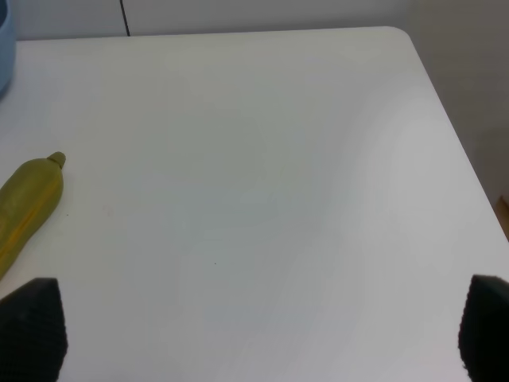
What's the depth of the corn cob located at (25, 208) in this frame? Reply in plain English. Around 45.2 cm.
For alignment with the corn cob located at (25, 208), what lateral step should the arm take? Reply in plain English. Close to 20.6 cm left.
